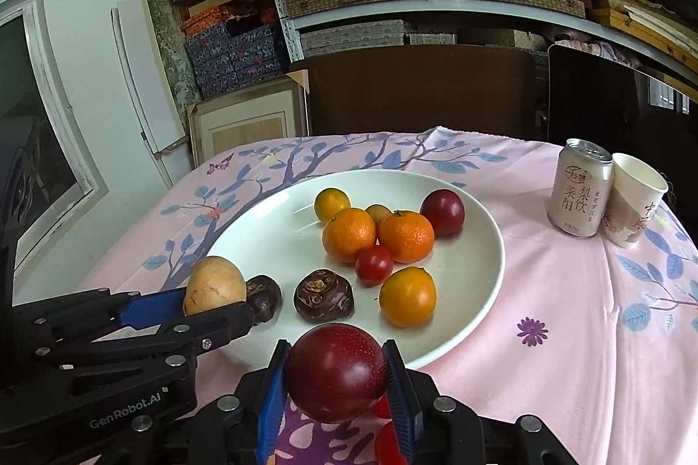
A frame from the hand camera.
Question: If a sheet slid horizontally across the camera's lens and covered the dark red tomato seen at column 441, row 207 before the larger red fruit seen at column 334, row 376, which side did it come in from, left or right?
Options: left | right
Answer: right

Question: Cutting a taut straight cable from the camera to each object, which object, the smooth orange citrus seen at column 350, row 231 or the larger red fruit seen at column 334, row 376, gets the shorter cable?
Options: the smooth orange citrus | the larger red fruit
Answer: the larger red fruit

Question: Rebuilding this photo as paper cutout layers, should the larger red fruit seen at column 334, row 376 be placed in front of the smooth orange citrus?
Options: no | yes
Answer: yes

